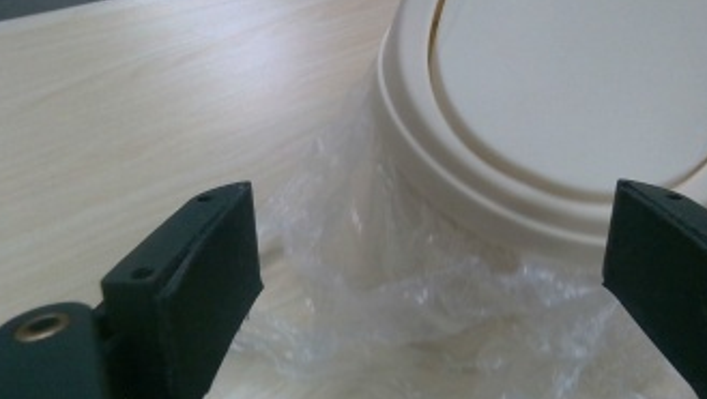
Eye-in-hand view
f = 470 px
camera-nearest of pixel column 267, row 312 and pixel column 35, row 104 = Pixel column 267, row 312
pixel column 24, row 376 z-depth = 5.7 cm
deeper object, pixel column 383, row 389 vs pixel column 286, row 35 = Pixel column 286, row 35
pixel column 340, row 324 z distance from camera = 24.9 cm
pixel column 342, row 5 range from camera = 43.4 cm
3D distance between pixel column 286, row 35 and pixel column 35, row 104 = 19.0 cm
